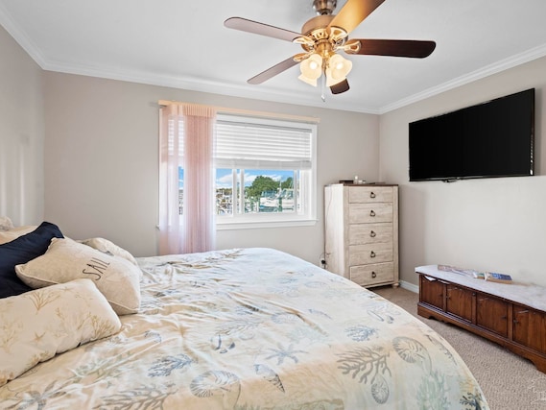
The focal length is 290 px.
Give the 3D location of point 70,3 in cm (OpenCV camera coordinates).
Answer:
(-135, -134, 195)

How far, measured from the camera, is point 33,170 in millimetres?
2590

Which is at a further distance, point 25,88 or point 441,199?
point 441,199

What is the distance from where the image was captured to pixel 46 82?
2.79 m

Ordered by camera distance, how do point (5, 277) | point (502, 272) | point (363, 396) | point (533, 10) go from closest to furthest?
1. point (363, 396)
2. point (5, 277)
3. point (533, 10)
4. point (502, 272)

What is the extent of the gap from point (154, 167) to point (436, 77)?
3192 mm

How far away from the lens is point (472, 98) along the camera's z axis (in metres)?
3.07

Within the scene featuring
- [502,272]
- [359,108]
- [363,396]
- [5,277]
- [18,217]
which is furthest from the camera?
[359,108]

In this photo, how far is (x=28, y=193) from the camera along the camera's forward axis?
253 cm

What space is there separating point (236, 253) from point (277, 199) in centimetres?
148

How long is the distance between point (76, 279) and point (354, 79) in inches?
121

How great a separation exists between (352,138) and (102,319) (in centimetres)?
378

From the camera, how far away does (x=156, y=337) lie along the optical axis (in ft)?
3.60

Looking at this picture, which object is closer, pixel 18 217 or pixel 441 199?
pixel 18 217

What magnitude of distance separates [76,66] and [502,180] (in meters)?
4.27

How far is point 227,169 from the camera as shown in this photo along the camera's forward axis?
11.7ft

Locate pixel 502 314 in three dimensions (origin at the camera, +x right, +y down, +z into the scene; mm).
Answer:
(1843, 878, 2323)

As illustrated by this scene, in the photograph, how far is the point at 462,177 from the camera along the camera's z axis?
3.07 meters

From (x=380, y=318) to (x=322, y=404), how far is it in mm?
494

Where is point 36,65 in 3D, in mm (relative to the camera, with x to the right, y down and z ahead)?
(-2141, -1263, 2656)

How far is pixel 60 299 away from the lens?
1031mm

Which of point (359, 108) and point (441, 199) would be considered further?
point (359, 108)

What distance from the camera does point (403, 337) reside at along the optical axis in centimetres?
108
